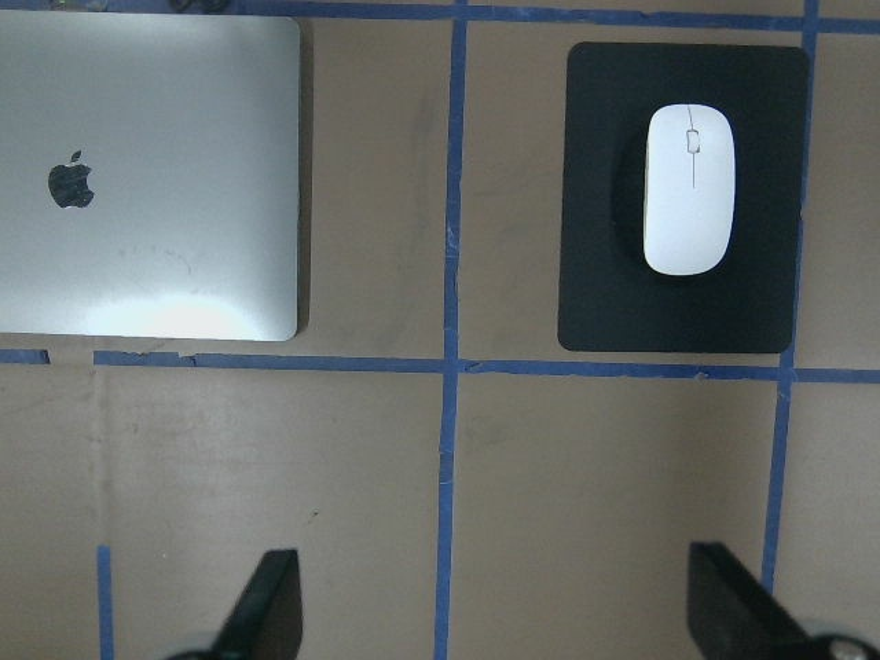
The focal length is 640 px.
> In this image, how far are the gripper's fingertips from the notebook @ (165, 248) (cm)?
35.6cm
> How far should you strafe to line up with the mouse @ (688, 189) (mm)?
right: 145mm
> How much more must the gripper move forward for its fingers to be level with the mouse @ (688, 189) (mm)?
265mm
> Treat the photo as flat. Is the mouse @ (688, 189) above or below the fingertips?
above
